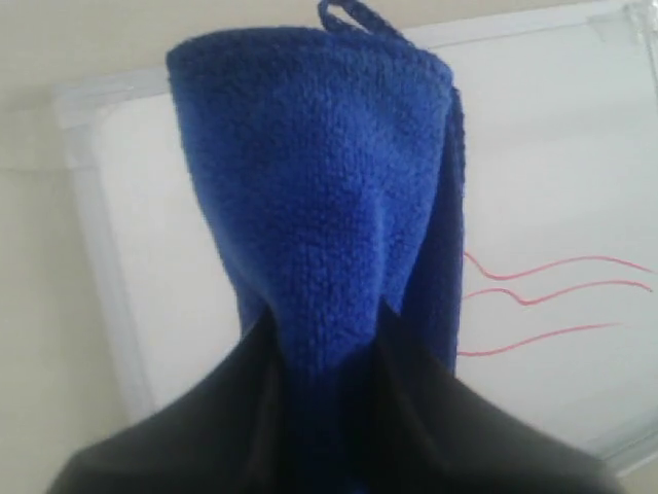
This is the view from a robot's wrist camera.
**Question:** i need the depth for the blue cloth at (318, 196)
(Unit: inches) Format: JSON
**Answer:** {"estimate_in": 3.9}

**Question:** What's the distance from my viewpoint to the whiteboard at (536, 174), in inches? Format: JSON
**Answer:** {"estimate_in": 13.4}

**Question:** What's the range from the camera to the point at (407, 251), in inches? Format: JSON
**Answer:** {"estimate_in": 4.6}

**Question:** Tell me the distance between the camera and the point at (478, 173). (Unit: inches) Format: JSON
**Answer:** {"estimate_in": 12.9}

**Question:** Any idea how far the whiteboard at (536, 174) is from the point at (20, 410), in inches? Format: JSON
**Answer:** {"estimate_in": 12.9}

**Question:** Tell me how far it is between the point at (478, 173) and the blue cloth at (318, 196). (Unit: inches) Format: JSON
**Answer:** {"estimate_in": 9.8}

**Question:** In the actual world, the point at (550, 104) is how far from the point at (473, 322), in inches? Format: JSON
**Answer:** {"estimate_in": 6.2}

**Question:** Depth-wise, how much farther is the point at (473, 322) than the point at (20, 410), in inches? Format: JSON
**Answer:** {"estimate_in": 2.8}

